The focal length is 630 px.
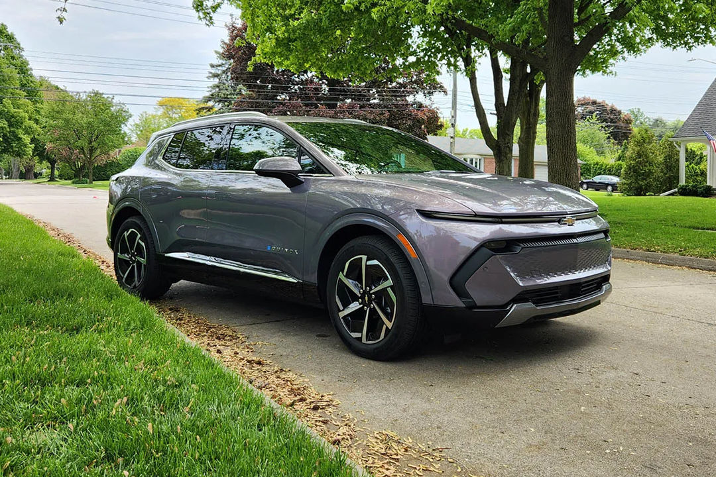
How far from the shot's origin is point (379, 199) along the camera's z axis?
4.29 metres

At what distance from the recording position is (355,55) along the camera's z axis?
17.2 meters

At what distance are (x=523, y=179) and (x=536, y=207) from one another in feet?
2.79

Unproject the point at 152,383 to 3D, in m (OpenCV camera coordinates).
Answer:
(-1.09, 0.77, 3.35)

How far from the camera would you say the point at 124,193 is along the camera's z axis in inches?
258

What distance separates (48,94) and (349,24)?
7619cm

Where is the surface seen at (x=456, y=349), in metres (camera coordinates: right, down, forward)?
(0.72, 0.81, 4.62)

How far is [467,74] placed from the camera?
58.1 ft

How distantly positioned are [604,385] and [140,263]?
4498mm

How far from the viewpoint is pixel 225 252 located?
5391 mm

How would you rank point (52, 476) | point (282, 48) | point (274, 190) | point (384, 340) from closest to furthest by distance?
point (52, 476), point (384, 340), point (274, 190), point (282, 48)

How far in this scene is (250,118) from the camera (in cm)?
552

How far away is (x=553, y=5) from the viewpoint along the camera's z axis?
12250 millimetres

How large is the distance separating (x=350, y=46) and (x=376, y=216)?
1371 cm

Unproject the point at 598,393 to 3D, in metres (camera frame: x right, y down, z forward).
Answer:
(1.43, 0.92, 3.74)

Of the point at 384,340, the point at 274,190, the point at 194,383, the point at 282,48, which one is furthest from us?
the point at 282,48

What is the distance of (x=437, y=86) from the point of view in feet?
145

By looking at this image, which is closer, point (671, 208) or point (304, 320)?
point (304, 320)

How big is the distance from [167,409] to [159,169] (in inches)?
148

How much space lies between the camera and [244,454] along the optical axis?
2553 mm

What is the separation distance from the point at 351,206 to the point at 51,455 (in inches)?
97.6

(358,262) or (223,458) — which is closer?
(223,458)

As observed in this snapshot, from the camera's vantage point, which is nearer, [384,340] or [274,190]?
[384,340]
